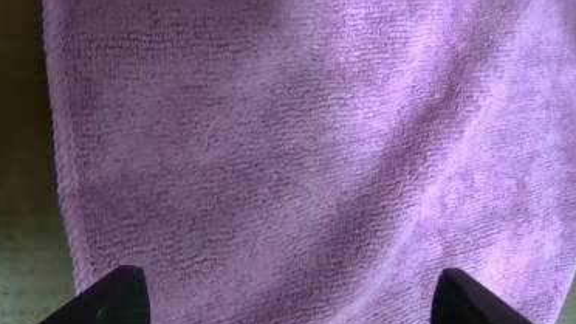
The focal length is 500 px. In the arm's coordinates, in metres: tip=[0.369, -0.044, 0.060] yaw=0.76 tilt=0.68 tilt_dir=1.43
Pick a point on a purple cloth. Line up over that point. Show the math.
Purple cloth: at (346, 5)
Going straight down, the gripper lands at: (160, 213)
Offset right in the picture ≈ 0.069 m
Offset up in the picture ≈ 0.070 m
Picture right, in the arm's axes = (cos(yaw), sin(yaw)) = (cos(0.76), sin(0.76)) = (0.725, 0.689)
Picture up, in the arm's axes = (-sin(yaw), cos(yaw)) = (-0.689, 0.725)
Move = offset right × picture right + offset up × picture up = 0.069 × (0.725, 0.689) + 0.070 × (-0.689, 0.725) = (0.002, 0.098) m
Target = tip + move = (0.369, -0.044) + (0.002, 0.098) = (0.371, 0.054) m
Distance to move = √(0.002² + 0.098²) = 0.098 m
Already lined up (within 0.02 m)? 0.098 ≥ 0.02, so no
